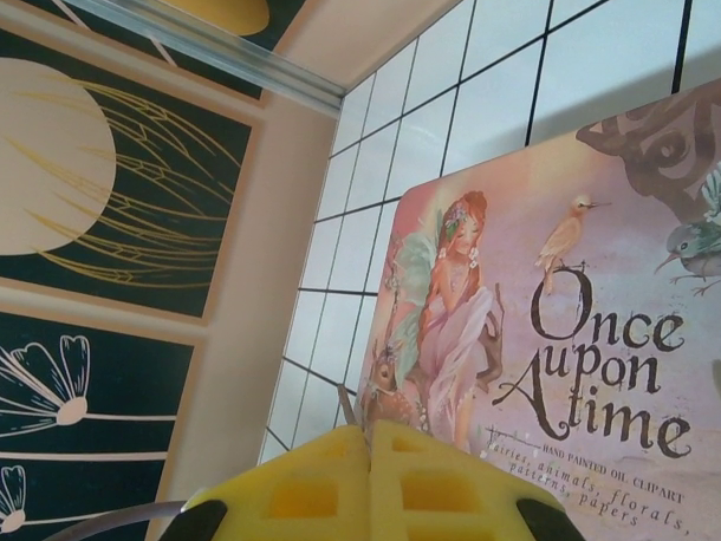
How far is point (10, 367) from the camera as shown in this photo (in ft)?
1.935

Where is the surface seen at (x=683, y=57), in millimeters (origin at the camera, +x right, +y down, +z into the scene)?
(167, -110, 240)

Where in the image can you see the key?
(346,406)

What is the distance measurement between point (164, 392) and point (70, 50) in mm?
486

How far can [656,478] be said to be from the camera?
125 millimetres

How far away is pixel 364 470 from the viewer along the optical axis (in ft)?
0.231

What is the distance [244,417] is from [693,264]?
2.228 ft

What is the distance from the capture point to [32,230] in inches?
23.74

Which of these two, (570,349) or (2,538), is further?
(2,538)

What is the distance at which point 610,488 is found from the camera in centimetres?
13.5

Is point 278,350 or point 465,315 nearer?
point 465,315

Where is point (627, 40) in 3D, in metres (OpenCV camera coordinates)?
(0.157, -0.135, 0.274)

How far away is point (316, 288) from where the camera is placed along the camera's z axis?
61.5 centimetres

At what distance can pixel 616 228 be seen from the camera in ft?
0.511

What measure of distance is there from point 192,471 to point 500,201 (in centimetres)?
65.3

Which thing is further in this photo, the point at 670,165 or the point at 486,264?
the point at 486,264

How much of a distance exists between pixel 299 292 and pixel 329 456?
598 mm

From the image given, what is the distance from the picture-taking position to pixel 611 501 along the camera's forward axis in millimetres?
134
